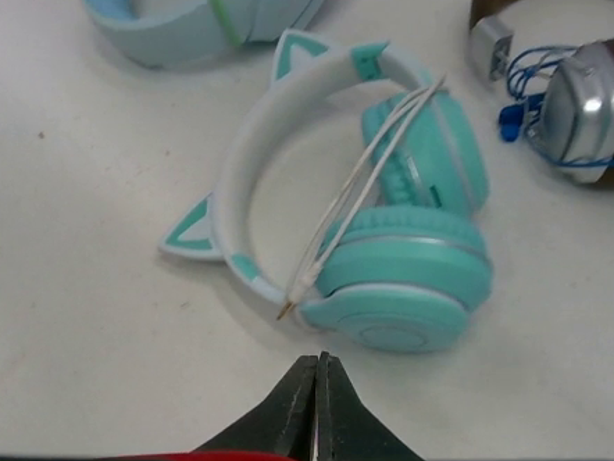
Which side of the jaws is the headphones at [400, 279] on in the picture, left or right? Answer: right
Would you say the gripper sits to the left of the headband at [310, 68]? Yes or no? Answer: no
Judging by the image, which way, down or up, should the headband go to reach the headphones? Answer: down
Is 20 inches forward too far, in the sense that the gripper's fingertips would go past the headband? Yes or no? Answer: yes
Say the robot moves its gripper 5.8 inches forward in the direction it's pointing. Would the fingertips end up short of where they'd be level with the headphones? Yes or no? Answer: no
